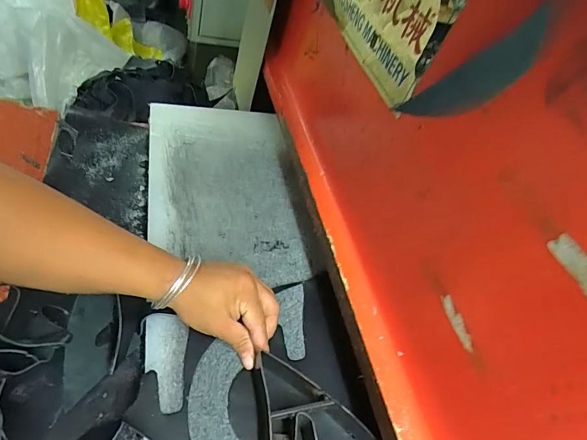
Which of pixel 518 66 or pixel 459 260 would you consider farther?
pixel 459 260

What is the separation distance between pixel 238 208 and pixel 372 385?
273 mm

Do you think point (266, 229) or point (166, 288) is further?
point (266, 229)

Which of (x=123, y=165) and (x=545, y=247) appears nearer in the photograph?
(x=545, y=247)

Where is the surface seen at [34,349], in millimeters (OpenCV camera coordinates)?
(-235, 117, 332)

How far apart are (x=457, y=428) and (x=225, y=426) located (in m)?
0.190

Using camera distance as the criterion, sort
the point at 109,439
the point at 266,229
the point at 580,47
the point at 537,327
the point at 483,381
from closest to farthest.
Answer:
the point at 580,47
the point at 537,327
the point at 483,381
the point at 109,439
the point at 266,229

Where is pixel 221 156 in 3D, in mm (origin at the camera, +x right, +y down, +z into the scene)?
(-107, -91, 564)

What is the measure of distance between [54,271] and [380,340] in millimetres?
298

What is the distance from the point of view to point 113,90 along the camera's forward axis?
74.6 centimetres

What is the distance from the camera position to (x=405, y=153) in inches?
14.35

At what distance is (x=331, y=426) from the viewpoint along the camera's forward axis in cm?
37.9

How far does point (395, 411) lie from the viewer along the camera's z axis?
33.8cm

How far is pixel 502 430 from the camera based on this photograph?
0.890 ft

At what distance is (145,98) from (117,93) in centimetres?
5.8

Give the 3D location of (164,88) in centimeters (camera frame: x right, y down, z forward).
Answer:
(-26.4, -26.7, 77.7)

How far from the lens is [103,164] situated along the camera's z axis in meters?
0.534

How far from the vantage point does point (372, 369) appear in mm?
360

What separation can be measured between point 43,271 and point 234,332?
182 millimetres

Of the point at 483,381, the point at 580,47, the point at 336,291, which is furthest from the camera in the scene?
the point at 336,291

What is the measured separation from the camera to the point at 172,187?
50.0 centimetres

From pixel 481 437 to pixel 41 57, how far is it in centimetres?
77.1

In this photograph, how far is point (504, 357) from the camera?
26.9cm
